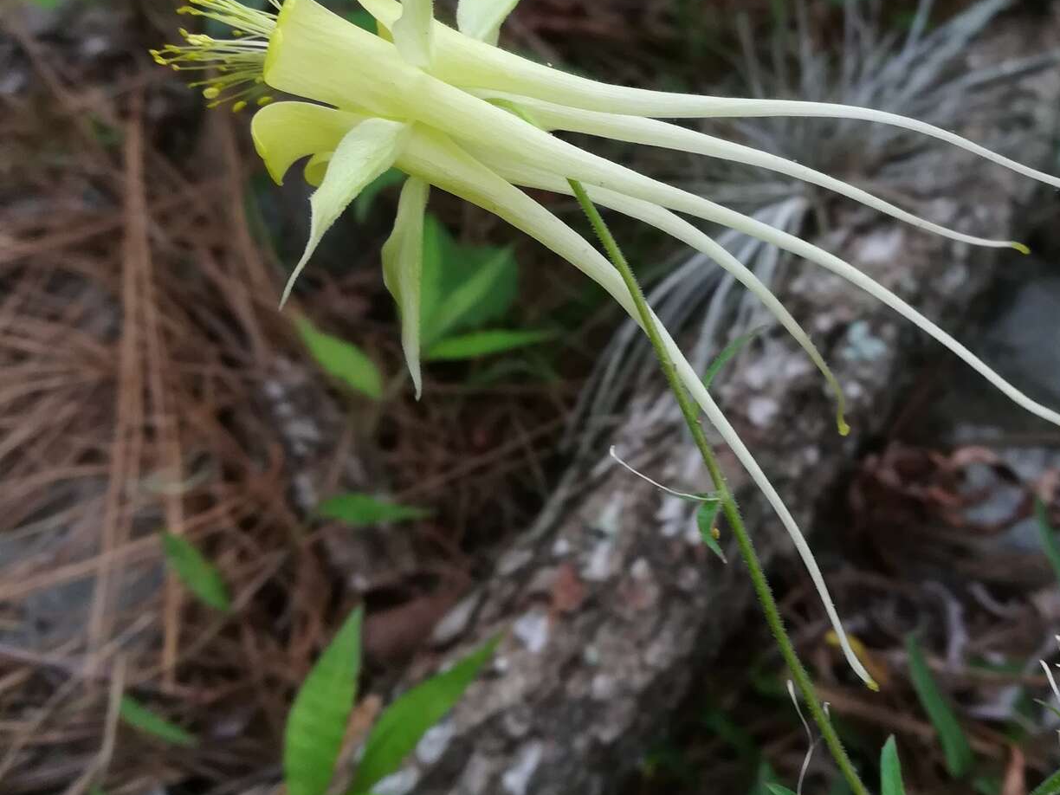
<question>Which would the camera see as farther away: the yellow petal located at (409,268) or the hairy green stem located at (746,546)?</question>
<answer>the yellow petal</answer>
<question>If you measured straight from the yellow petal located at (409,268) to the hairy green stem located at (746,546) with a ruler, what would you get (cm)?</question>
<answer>~4.8 cm</answer>
